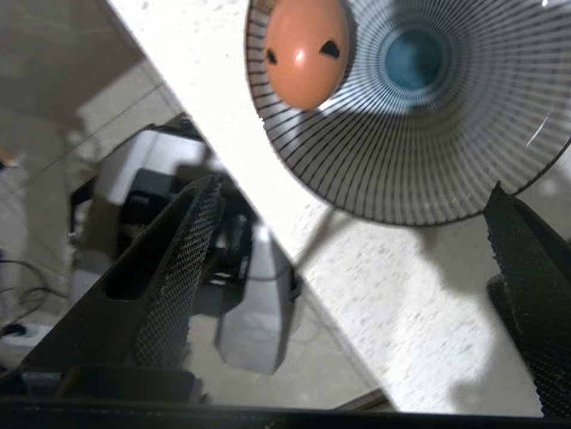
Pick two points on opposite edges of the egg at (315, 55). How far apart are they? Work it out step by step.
True size ≈ 4.1 cm
Opposite edges: (264, 55), (350, 55)
Size in pixels = 350 − 264 = 86 px
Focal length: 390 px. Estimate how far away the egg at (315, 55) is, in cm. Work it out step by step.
Distance = focal length × true size / size in pixels = 390 × 4.1 / 86 = 18.6 cm
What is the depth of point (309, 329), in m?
1.226
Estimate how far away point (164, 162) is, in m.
0.855
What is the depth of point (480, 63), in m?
0.211
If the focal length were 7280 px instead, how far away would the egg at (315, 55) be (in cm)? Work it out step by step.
Distance = focal length × true size / size in pixels = 7280 × 4.1 / 86 = 347.1 cm
